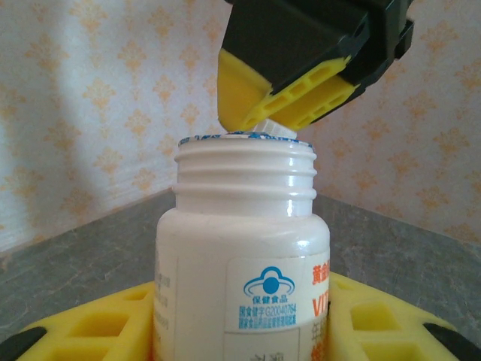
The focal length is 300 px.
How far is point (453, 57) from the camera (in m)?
0.538
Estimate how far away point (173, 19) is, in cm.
59.1
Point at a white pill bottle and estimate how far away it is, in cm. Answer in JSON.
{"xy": [240, 256], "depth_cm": 5.4}
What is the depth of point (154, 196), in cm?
65.2
